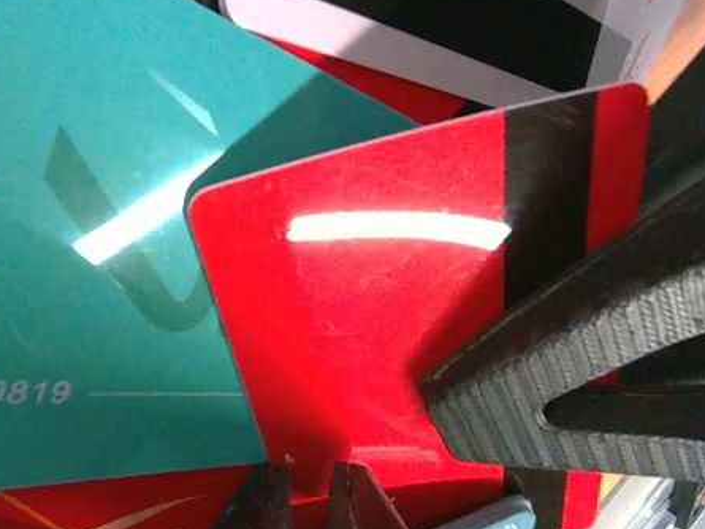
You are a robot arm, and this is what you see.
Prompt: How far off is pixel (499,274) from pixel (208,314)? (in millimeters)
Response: Approximately 37 mm.

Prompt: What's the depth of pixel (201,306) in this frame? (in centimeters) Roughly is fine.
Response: About 7 cm from the camera.

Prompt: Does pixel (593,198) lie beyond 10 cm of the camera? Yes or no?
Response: No.

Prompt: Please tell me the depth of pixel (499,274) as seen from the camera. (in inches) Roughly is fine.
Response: Around 3 in.

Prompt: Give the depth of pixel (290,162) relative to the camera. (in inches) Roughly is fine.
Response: Its depth is about 3 in.

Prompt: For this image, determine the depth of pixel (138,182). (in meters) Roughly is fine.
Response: Roughly 0.06 m from the viewpoint.

